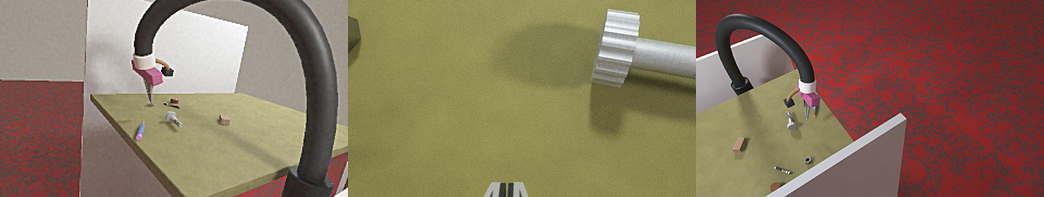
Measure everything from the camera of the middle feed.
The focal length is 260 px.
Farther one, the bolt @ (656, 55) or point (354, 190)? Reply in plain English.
Point (354, 190) lies farther out.
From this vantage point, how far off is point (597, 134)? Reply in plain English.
I'd estimate 156 mm.
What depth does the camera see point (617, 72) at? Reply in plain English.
123 mm from the camera.
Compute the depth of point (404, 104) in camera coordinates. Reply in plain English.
It's roughly 181 mm from the lens.
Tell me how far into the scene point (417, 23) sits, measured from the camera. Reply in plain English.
That's 181 mm.
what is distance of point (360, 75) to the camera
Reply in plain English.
188 mm, roughly.
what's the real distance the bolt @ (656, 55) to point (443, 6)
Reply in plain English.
Straight line: 135 mm.
